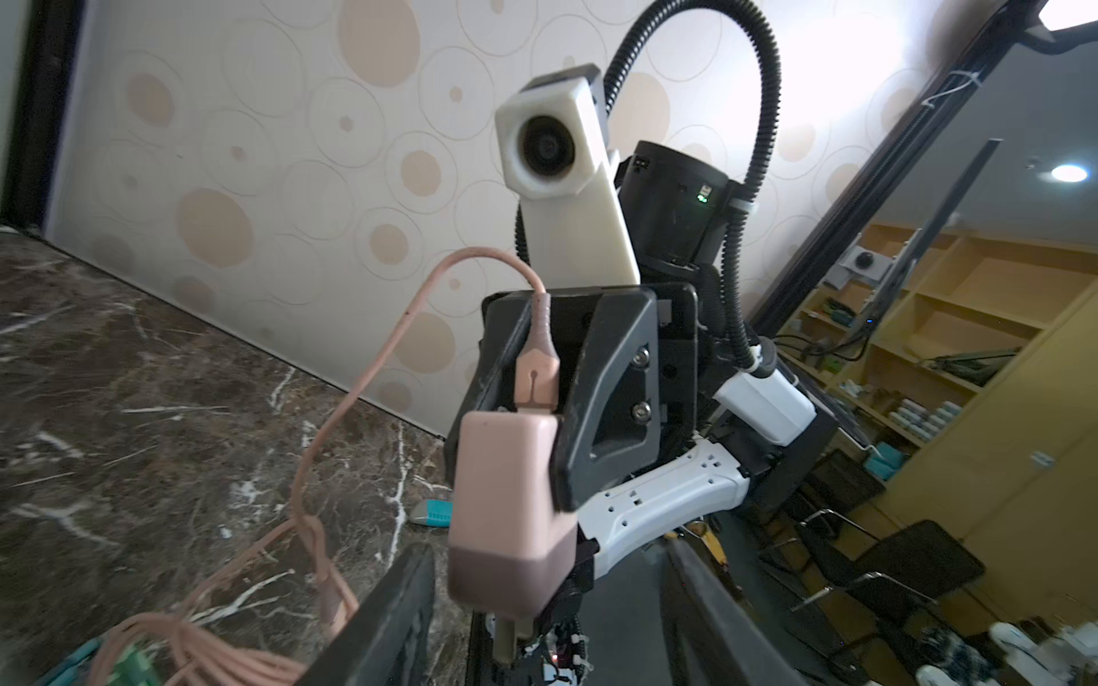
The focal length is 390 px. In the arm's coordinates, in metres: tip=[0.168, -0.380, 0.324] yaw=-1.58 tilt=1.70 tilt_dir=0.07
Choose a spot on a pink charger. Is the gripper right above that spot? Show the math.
Pink charger: pixel (504, 474)
Going straight down, the gripper lands at: (540, 565)
Offset right in the image ≈ -0.017 m
Offset up in the image ≈ 0.011 m
Image right, in the arm's axes = (cos(yaw), sin(yaw)) = (cos(-1.58), sin(-1.58)) = (-0.009, -1.000)
Image up, in the arm's axes = (-sin(yaw), cos(yaw)) = (1.000, -0.009)
Move = offset right × image right + offset up × image up = -0.017 × (-0.009, -1.000) + 0.011 × (1.000, -0.009) = (0.011, 0.017) m
Goal = tip + move = (0.168, -0.380) + (0.011, 0.017) = (0.179, -0.363) m
Distance to move = √(0.011² + 0.017²) = 0.02025 m
Lined up (within 0.02 m)? 0.02025 ≥ 0.02, so no
